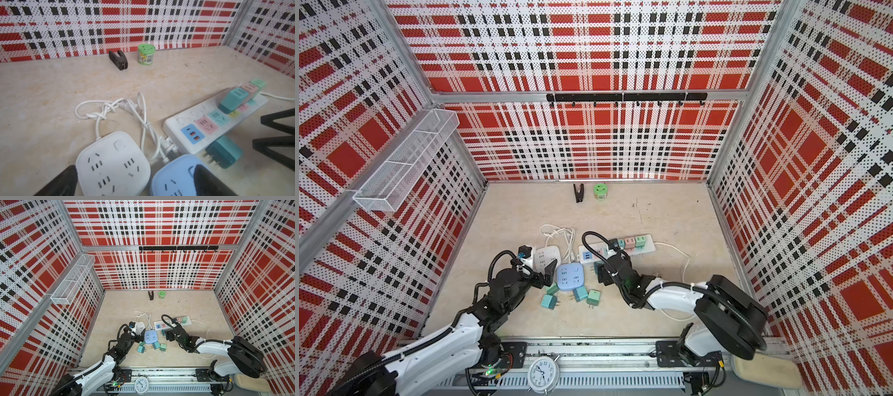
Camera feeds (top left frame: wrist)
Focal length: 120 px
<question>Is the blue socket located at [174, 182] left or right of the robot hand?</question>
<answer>right</answer>
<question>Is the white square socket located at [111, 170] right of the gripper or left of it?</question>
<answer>left</answer>
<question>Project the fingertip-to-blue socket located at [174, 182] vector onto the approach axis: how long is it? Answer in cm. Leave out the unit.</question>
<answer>4.4</answer>
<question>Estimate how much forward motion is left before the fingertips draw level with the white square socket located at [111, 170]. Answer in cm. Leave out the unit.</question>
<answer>5.7</answer>
